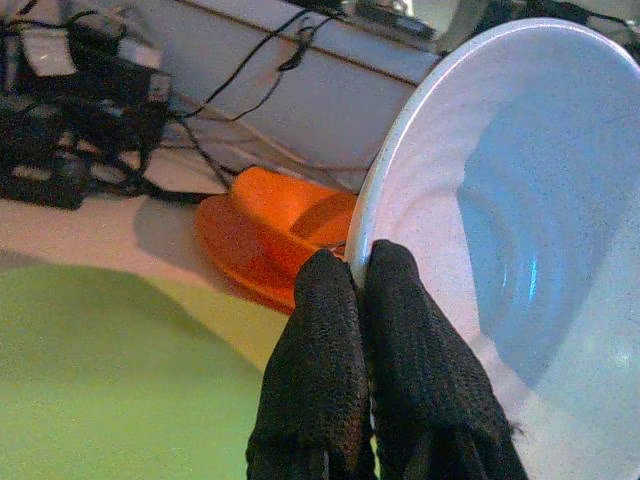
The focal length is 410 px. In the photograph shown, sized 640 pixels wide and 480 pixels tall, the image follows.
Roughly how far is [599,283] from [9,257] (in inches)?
13.60

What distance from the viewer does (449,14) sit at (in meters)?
0.441

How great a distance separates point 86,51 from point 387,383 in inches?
21.42

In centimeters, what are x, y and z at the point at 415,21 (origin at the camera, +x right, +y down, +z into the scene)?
(10.1, -24.3, 43.4)

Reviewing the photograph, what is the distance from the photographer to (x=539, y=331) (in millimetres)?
169

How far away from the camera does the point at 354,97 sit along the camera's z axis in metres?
0.501

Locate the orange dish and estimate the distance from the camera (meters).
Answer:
[275,231], 0.293 meters

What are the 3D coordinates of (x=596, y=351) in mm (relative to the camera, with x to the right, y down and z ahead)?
(115, 45, 168)

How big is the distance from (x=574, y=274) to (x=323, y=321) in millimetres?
146

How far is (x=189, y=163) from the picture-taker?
0.526 m

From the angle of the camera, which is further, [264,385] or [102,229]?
[102,229]

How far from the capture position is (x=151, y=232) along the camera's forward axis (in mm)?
360

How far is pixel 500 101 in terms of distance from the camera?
13.1 centimetres

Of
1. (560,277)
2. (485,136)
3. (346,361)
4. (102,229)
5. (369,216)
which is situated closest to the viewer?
(346,361)

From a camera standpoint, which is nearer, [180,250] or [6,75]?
[180,250]

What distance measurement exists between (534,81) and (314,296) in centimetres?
10.6

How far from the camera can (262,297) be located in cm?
32.2

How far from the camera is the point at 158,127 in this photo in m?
0.523
